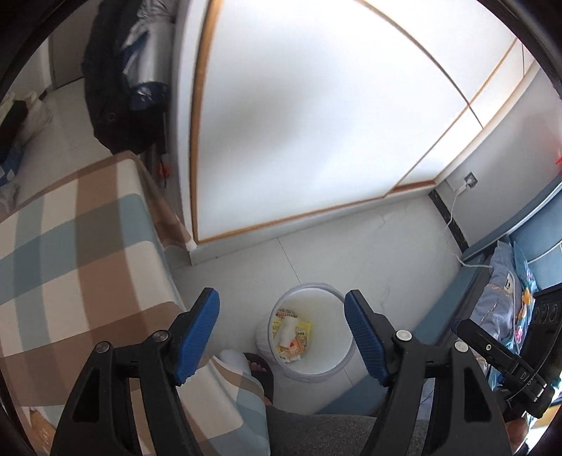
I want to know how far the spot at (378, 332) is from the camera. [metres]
0.076
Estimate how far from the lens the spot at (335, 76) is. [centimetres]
23.8
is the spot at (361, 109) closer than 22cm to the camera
nope
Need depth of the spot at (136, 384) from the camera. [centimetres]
12.9
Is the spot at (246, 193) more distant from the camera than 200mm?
yep
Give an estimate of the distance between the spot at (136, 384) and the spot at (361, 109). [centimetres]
49.9
